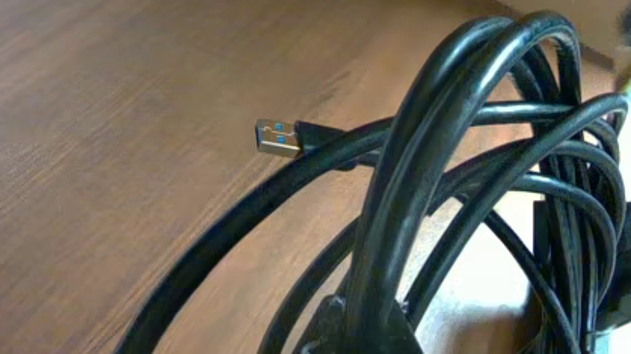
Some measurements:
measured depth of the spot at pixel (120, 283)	44.8cm
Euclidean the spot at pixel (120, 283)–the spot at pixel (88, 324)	3.9cm
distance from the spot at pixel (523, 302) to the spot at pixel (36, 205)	48.7cm
